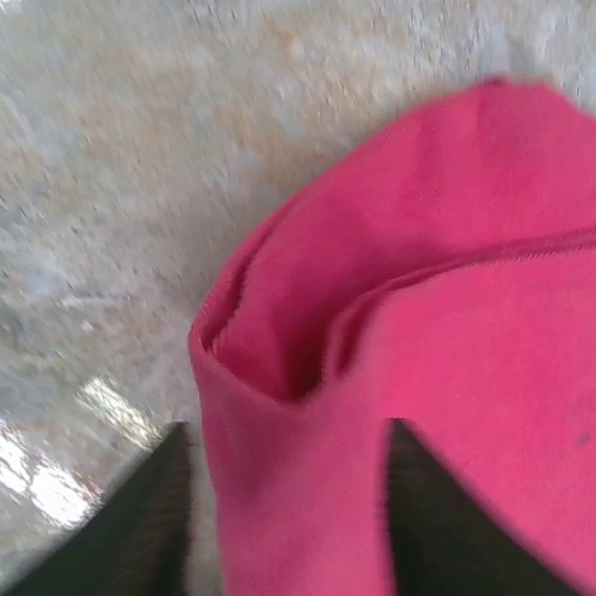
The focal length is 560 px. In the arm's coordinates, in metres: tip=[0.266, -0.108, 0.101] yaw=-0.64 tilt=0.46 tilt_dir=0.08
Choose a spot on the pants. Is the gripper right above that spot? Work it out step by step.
Pants: at (495, 340)
Spot straight below the gripper: (189, 315)
Error right in the picture ~ 0.114 m
Error up in the picture ~ -0.019 m
Picture right, in the arm's axes = (cos(yaw), sin(yaw)) = (cos(-0.64), sin(-0.64)) = (0.802, -0.597)
Picture up, in the arm's axes = (-sin(yaw), cos(yaw)) = (0.597, 0.802)
Move = error right * picture right + error up * picture up = 0.114 * (0.802, -0.597) + (-0.019) * (0.597, 0.802) = (0.080, -0.083) m
Goal = tip + move = (0.266, -0.108) + (0.080, -0.083) = (0.346, -0.191) m
Distance to move = sqrt(0.080**2 + (-0.083)**2) = 0.115 m
Lined up (within 0.02 m)? 0.115 >= 0.02, so no
